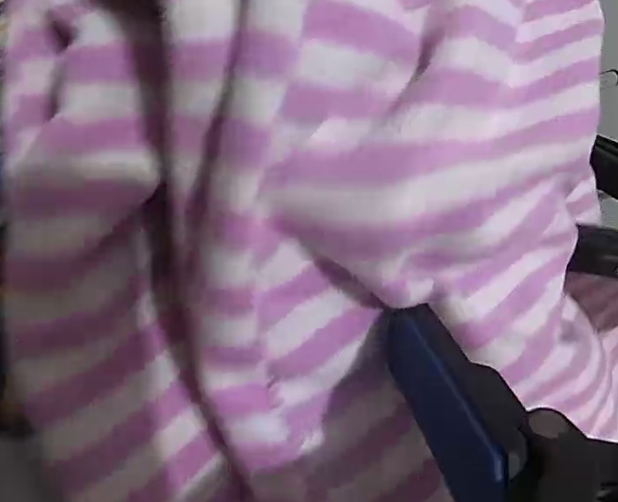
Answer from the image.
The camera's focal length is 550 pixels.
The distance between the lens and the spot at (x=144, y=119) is 9.4cm.
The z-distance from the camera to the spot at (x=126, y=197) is 9.2cm.
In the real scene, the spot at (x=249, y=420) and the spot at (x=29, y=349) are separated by 4.3cm, point to point.
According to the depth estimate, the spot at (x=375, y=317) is 11.8cm from the camera.
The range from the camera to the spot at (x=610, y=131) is 86.8cm.
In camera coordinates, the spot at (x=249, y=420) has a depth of 9.8cm.
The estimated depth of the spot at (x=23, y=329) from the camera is 9.1cm.
